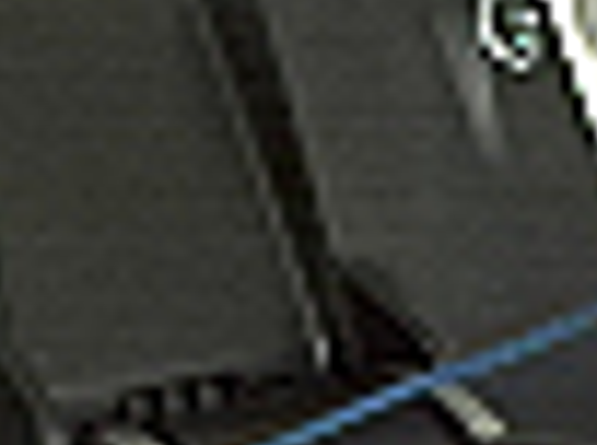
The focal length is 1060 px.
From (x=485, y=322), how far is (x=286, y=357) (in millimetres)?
120

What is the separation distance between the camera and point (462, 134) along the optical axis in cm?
66.0

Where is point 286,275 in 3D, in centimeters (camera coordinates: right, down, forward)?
(-0.8, 2.8, 59.3)

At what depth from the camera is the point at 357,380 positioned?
20.86 inches

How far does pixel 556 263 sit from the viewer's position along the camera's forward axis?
2.226ft

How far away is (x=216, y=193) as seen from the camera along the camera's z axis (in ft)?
1.93

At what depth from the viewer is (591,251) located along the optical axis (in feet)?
2.30

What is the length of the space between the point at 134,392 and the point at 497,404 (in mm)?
208

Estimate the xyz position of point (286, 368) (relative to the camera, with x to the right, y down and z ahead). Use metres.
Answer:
(-0.009, 0.076, 0.576)

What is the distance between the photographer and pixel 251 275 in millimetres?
584

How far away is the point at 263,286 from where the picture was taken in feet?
1.93

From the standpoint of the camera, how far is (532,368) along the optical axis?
63.9cm

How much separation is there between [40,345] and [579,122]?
38.4cm

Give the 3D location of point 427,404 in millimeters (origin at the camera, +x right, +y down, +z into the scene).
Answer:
(51, 77, 487)

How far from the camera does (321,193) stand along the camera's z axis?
586mm

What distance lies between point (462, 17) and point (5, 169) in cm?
31.0
